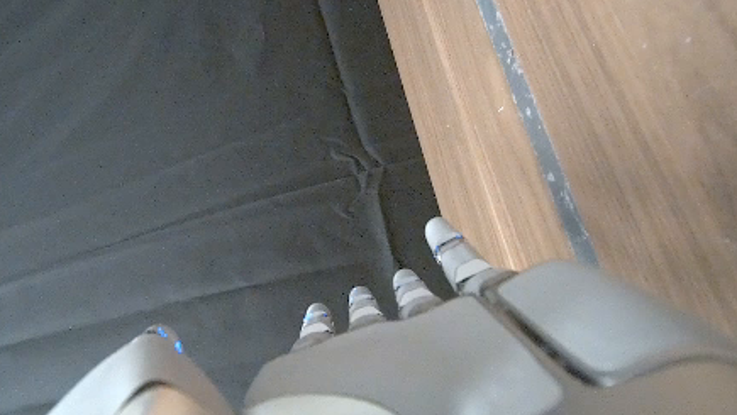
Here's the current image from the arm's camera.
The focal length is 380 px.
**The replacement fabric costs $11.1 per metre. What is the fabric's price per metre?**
$11.1

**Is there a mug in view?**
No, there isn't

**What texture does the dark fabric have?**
Creased and wrinkled

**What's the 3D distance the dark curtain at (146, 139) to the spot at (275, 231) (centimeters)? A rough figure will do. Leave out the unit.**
27

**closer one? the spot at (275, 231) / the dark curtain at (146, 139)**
spot at (275, 231)

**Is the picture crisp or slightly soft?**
Slightly soft and grainy

